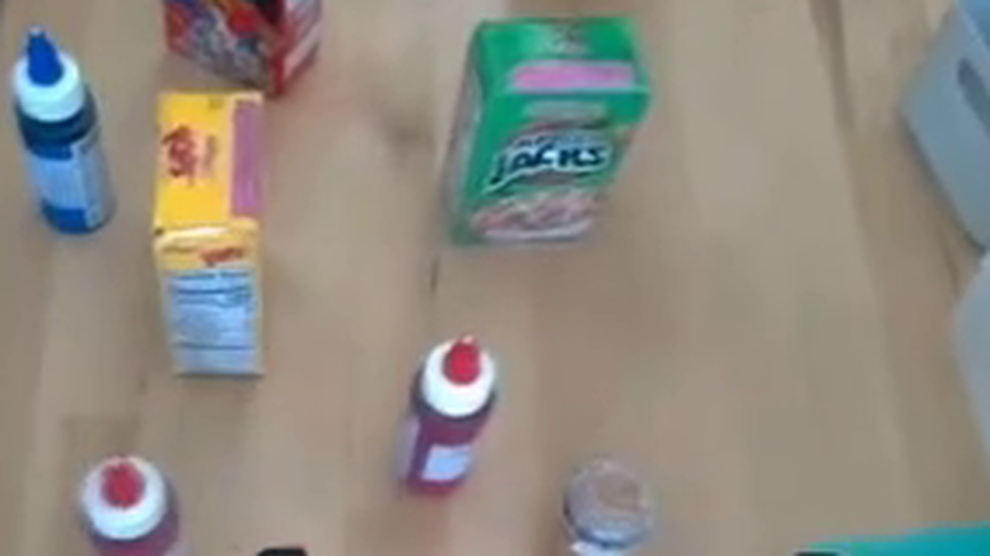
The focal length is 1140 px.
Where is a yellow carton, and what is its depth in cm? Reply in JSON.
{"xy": [204, 120], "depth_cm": 44.3}
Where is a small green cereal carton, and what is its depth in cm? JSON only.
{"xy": [554, 96], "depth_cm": 48.6}
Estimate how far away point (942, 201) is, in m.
0.645
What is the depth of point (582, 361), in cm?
56.7
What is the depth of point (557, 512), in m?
0.530
